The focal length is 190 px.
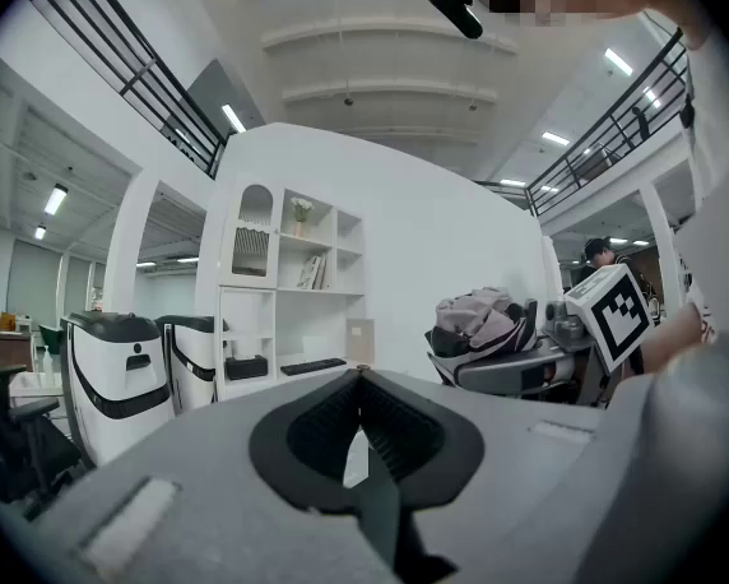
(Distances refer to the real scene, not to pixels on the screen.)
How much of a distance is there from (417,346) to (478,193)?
5.410ft

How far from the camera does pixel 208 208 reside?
186.8 cm

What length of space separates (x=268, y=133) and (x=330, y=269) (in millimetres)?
2365

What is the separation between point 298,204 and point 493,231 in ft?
5.74

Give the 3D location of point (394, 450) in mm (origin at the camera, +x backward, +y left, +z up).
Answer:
(-80, -15, -77)

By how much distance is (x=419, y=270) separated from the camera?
1.51 meters

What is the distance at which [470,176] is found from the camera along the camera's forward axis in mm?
4408

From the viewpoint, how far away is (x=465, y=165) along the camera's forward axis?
4104 mm

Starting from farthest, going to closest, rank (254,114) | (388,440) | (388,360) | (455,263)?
(254,114), (455,263), (388,360), (388,440)

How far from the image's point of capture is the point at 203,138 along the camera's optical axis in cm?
171.5

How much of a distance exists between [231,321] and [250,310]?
0.26m

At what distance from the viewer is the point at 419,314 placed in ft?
4.72

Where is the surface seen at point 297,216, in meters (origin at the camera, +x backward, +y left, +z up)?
(-1.159, 0.437, 0.496)

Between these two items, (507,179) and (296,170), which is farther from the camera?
(507,179)

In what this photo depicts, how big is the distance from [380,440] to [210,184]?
3024 millimetres

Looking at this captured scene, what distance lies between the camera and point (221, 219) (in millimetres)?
1802

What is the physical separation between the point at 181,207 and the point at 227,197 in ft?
2.09

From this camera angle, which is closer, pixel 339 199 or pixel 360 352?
pixel 360 352

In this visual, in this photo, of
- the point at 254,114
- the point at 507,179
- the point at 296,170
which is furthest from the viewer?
the point at 507,179

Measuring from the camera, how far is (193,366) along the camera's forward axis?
111.1 centimetres

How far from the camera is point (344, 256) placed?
5.008 feet

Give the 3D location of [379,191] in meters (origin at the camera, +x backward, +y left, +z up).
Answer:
(-1.668, -0.145, 0.938)

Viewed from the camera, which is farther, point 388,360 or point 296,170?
point 296,170
